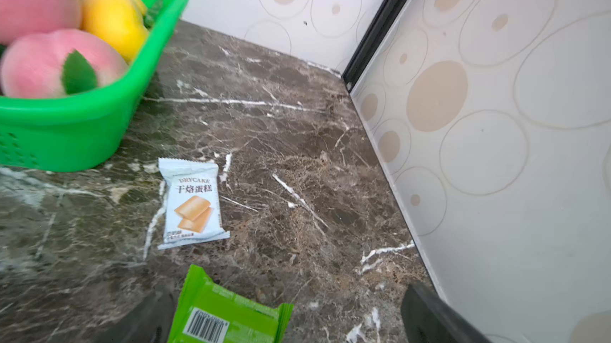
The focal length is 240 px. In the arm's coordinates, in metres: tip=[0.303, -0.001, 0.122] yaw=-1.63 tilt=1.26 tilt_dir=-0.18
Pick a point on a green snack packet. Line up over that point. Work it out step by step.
Green snack packet: at (227, 330)
Going straight down, the gripper lands at: (240, 342)
Error right in the picture: about -0.009 m
Error up in the picture: about 0.005 m
Picture right, in the arm's axes = (cos(yaw), sin(yaw)) = (cos(-1.63), sin(-1.63)) = (-0.059, -0.998)
Picture up, in the arm's axes = (-sin(yaw), cos(yaw)) = (0.998, -0.059)
Move = error right * picture right + error up * picture up = -0.009 * (-0.059, -0.998) + 0.005 * (0.998, -0.059) = (0.006, 0.009) m
New position = tip + move = (0.303, -0.001) + (0.006, 0.009) = (0.309, 0.008) m
Length of the move = sqrt(0.006^2 + 0.009^2) = 0.011 m
Lined up before the move (within 0.02 m)? 0.011 < 0.02, so yes
